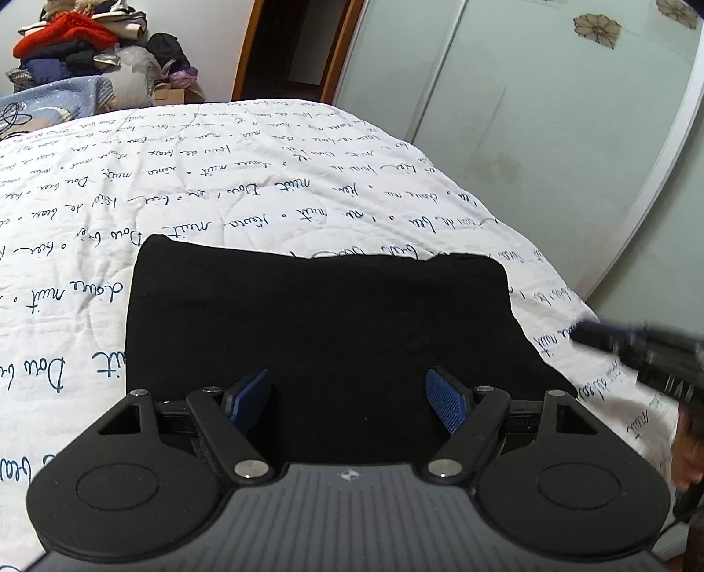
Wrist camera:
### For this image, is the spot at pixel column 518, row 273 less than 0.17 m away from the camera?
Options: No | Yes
No

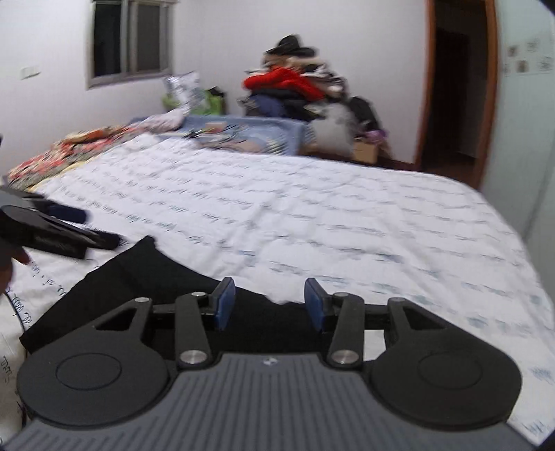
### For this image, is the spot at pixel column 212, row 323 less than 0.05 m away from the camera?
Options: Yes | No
No

